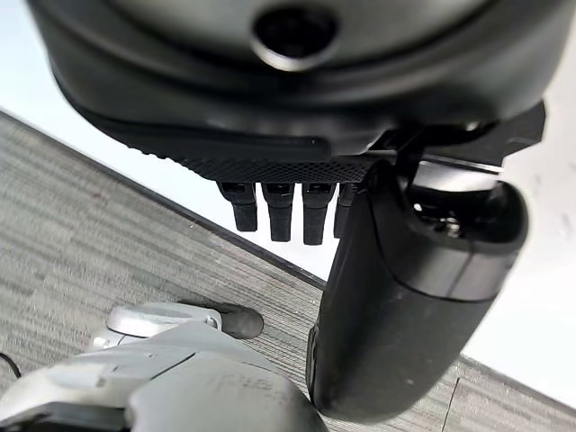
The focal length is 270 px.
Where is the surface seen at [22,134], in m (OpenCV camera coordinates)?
(-0.535, -0.177, 0.522)

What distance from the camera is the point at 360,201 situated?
0.219ft

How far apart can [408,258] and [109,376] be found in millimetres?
109

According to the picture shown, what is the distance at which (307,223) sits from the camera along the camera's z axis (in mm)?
155

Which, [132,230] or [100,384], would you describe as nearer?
[100,384]

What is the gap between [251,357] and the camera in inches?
5.12

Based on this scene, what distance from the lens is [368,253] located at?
64 millimetres

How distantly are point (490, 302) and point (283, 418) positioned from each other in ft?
0.25

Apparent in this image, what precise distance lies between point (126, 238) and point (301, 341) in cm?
41.7

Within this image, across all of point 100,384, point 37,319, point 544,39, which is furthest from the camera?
point 37,319

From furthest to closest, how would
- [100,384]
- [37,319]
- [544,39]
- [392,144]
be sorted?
[37,319] > [100,384] > [392,144] > [544,39]

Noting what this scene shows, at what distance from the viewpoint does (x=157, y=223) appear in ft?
1.84

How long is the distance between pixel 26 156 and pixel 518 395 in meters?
1.29

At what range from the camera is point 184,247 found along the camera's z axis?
1.861 feet

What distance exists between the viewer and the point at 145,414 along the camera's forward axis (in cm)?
7.8

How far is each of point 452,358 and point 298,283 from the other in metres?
0.56

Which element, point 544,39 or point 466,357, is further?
point 466,357

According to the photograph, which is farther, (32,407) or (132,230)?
(132,230)

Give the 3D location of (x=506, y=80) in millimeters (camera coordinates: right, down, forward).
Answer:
(37, -26, 49)

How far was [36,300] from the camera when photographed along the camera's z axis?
0.49 meters

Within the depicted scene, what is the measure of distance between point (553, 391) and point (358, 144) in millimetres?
962

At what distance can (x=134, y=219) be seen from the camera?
55.1cm

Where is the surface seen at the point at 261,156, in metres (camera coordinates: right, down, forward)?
(-0.009, -0.017, 0.065)
